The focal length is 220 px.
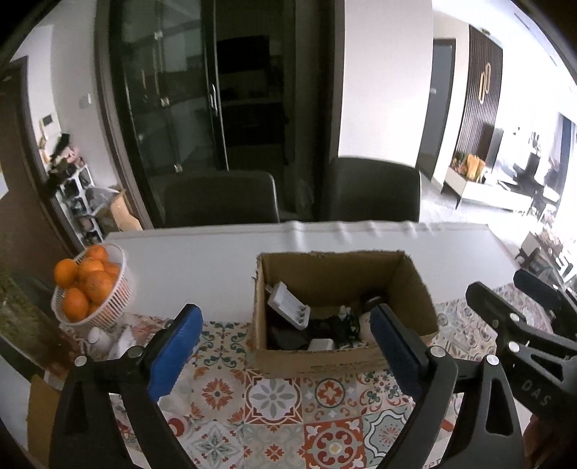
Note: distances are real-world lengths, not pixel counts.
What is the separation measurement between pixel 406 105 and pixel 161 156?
1696mm

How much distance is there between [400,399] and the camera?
27.2 centimetres

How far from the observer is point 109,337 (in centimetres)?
30.9

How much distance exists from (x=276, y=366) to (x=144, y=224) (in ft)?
5.922

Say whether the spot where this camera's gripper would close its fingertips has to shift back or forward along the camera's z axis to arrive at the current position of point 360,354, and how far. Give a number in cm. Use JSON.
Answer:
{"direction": "forward", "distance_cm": 9.4}

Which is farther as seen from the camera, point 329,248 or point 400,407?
point 329,248

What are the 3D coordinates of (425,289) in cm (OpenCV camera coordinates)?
(19.4, 6.1, 26.0)

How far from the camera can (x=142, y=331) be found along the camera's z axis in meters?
0.313

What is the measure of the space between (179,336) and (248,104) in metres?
1.685

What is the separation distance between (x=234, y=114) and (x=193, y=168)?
510mm

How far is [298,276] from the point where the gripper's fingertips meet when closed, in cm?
21.8

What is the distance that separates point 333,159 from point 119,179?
1.535 metres

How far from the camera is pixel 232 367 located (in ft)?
1.090

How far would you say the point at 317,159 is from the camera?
1.520 metres

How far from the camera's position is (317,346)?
311 millimetres

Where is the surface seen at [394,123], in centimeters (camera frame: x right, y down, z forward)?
(69.0, -77.1, 113.3)

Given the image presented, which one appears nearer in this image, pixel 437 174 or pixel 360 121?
pixel 360 121

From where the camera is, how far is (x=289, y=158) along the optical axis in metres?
1.529

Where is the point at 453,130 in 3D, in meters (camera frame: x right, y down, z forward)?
(2.008, -1.377, 1.815)

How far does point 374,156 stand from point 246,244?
1.167 meters

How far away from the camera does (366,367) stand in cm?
27.7

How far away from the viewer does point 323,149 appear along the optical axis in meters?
1.392

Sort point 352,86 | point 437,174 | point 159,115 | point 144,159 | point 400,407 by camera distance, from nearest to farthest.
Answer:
point 400,407 < point 352,86 < point 159,115 < point 144,159 < point 437,174

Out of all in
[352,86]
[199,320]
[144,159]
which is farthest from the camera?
[144,159]

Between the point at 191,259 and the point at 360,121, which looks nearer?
the point at 191,259

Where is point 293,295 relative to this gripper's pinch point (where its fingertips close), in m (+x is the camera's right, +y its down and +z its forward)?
(0.012, 0.048, 0.232)

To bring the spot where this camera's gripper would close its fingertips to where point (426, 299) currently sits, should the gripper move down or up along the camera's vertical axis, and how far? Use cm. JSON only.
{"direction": "down", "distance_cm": 4.0}
